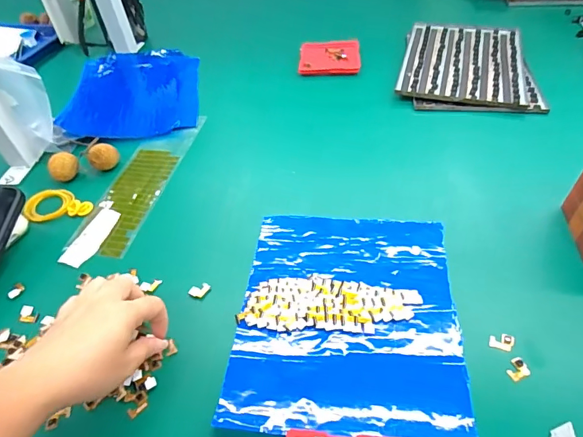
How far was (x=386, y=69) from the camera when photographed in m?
0.662

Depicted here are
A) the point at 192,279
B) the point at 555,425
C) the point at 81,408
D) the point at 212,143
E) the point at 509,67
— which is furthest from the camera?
the point at 509,67

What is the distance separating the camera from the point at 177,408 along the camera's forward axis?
0.331m

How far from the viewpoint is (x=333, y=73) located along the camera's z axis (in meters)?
0.684

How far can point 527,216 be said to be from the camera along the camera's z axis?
17.42 inches

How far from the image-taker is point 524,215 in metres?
0.442

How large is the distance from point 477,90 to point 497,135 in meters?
0.097

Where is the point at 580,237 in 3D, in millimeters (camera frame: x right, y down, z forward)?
(282, 19, 406)

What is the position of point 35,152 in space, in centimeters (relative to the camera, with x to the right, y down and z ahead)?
(-34.5, -8.9, 56.7)

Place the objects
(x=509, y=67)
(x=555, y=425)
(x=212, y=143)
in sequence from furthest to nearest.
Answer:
(x=509, y=67) → (x=212, y=143) → (x=555, y=425)

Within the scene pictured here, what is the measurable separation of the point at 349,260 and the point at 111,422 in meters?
0.252

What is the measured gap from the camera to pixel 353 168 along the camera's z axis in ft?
1.726

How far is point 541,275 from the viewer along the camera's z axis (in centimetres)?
40.0

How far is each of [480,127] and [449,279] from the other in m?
0.256

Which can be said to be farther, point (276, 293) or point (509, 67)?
point (509, 67)

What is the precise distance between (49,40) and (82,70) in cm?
15.6

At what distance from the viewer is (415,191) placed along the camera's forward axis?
0.487 metres

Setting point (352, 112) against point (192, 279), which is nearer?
point (192, 279)

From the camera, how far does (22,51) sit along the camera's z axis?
31.41 inches

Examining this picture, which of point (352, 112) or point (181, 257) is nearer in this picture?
point (181, 257)

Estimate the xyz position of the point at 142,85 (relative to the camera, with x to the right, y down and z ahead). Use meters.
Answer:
(-0.253, -0.227, 0.713)

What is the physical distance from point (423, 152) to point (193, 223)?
11.87 inches

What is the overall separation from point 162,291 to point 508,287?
32.9cm
